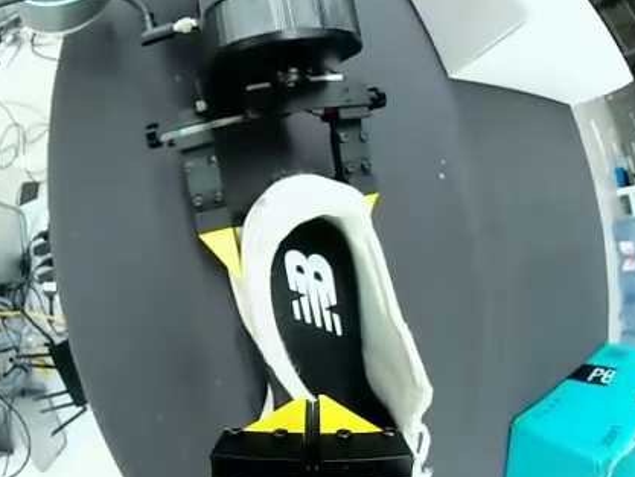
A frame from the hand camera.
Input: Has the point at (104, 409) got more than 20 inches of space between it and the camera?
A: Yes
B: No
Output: B
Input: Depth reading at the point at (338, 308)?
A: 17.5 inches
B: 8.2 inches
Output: B
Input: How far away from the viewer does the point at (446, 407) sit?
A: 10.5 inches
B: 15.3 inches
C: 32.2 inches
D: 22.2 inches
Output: A
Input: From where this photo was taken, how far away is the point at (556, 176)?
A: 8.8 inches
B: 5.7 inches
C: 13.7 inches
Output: C
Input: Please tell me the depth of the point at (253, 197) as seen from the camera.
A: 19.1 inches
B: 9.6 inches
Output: B
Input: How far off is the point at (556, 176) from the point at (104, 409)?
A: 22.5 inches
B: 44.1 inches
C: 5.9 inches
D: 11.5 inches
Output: A
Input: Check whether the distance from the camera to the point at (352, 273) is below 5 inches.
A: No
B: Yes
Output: A
